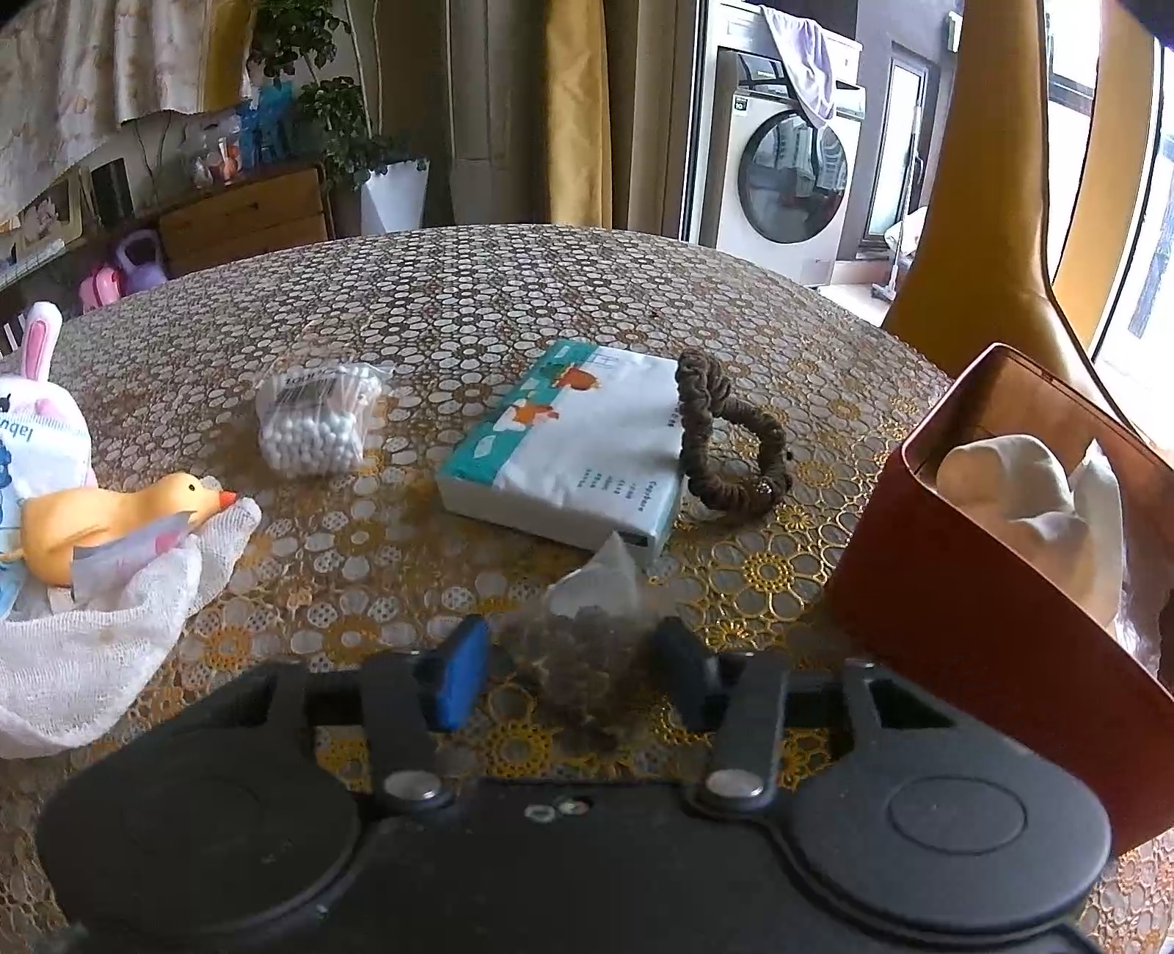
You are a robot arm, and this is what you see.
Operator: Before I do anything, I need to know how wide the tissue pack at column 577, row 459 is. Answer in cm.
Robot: 7.9 centimeters
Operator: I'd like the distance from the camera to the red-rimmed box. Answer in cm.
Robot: 13.9 centimeters
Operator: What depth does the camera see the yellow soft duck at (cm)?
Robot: 16.2 centimeters
